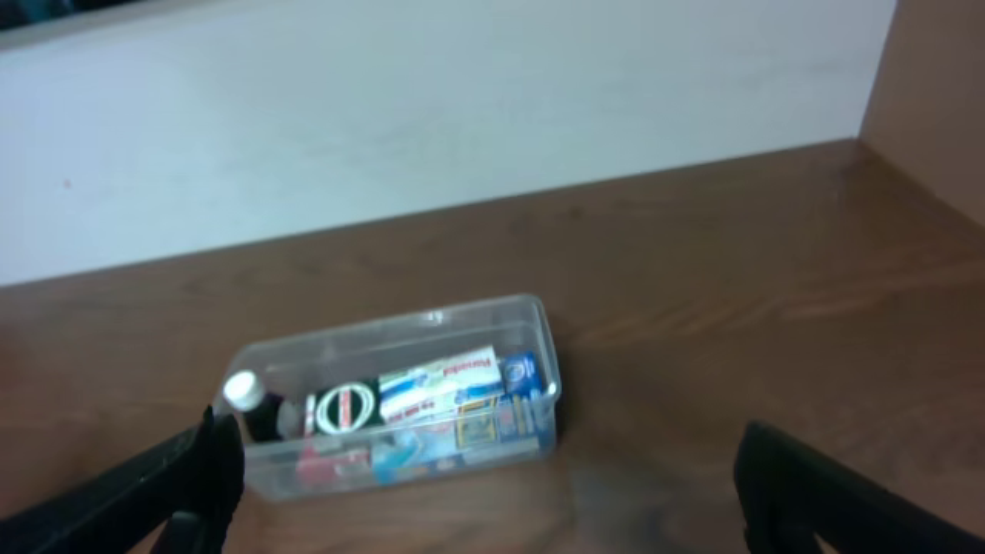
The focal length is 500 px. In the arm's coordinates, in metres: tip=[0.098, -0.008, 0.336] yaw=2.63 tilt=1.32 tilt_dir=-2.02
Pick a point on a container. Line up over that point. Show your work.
Container: at (494, 436)
Where the gripper would land: below the picture
Offset right in the picture ≈ -0.063 m
Offset up in the picture ≈ 0.198 m
Picture right, in the arm's axes = (cos(yaw), sin(yaw)) = (cos(2.63), sin(2.63)) = (-0.872, 0.490)
Picture up, in the arm's axes = (-sin(yaw), cos(yaw)) = (-0.490, -0.872)
Move = offset right · picture right + offset up · picture up = -0.063 · (-0.872, 0.490) + 0.198 · (-0.490, -0.872) = (-0.042, -0.204) m
Target = tip + move = (0.098, -0.008) + (-0.042, -0.204) = (0.056, -0.212) m
Length of the move = √((-0.042)² + (-0.204)²) = 0.208 m
Lined up before moving (within 0.02 m)? 0.208 ≥ 0.02, so no
